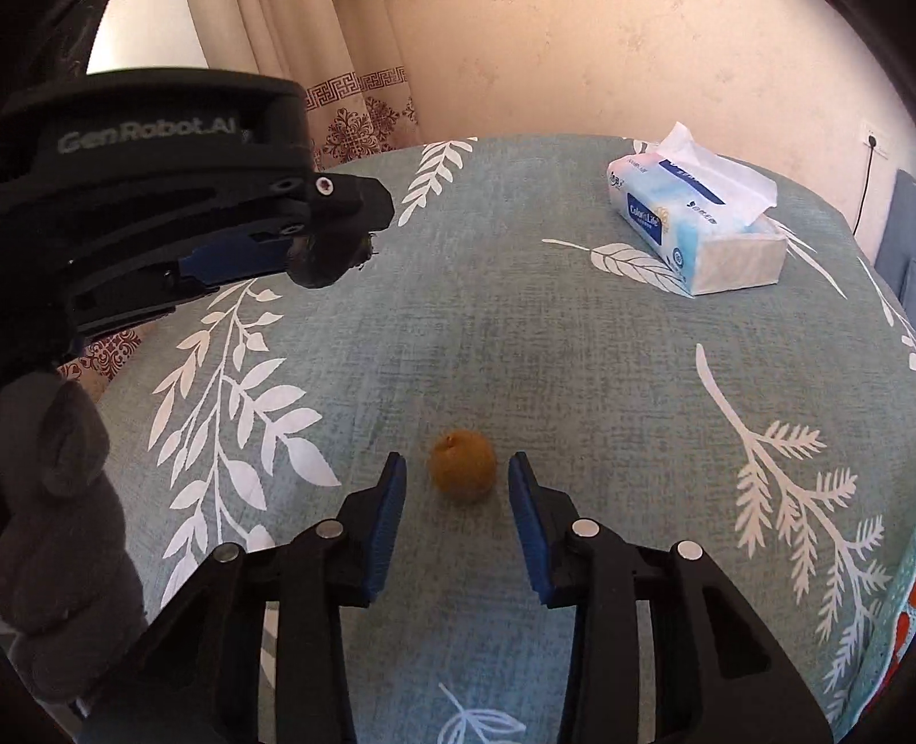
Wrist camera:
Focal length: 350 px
* **the small brown fruit at (462, 460) est. width (cm):** 2.6
* **direct distance the tissue box at (691, 202)–the small brown fruit at (462, 460) (cm):** 20.2
